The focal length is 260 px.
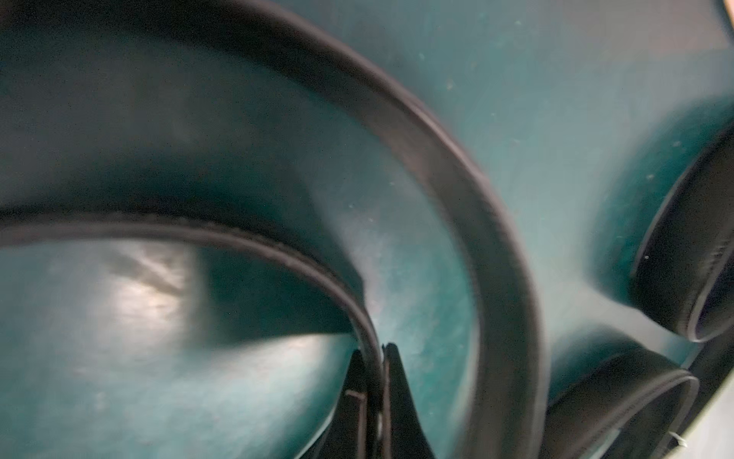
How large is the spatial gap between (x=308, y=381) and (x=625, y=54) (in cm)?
18.0

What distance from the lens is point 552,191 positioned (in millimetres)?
120

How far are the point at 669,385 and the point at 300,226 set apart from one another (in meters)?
0.318

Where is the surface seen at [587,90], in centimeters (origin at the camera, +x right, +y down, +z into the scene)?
(9.3, -5.3, 10.7)

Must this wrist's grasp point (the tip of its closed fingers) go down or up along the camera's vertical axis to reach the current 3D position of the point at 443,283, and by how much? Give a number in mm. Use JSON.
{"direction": "up", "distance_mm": 27}

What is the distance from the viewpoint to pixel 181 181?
6.2 cm

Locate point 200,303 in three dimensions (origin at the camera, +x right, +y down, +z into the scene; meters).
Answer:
(-0.045, 0.021, 0.071)

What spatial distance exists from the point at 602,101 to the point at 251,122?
0.144m

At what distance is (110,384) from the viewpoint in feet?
0.230

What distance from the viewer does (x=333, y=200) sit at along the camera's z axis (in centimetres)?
7.9

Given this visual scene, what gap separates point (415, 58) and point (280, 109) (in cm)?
4.3

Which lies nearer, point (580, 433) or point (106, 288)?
point (106, 288)

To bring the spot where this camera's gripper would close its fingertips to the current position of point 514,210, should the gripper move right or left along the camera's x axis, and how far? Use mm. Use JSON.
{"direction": "right", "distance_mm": 68}

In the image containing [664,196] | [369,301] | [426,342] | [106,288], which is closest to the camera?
[106,288]

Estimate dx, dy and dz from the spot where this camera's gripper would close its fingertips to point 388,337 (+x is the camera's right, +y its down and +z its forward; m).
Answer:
(0.010, -0.006, 0.013)

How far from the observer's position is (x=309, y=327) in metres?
0.087

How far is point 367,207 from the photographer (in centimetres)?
8.4

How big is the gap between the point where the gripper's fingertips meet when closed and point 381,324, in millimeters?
17

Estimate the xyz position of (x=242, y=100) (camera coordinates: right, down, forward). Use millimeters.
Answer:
(-29, -28, 62)

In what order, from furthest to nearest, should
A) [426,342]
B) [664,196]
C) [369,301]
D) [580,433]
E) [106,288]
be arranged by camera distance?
[580,433] → [664,196] → [426,342] → [369,301] → [106,288]

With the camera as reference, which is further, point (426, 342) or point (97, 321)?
point (426, 342)

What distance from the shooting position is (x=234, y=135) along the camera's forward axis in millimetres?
63

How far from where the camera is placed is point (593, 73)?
105 millimetres

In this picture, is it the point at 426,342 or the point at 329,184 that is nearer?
the point at 329,184

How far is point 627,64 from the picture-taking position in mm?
111

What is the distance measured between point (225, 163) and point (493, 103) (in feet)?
0.297

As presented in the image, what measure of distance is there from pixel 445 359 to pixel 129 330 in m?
0.124
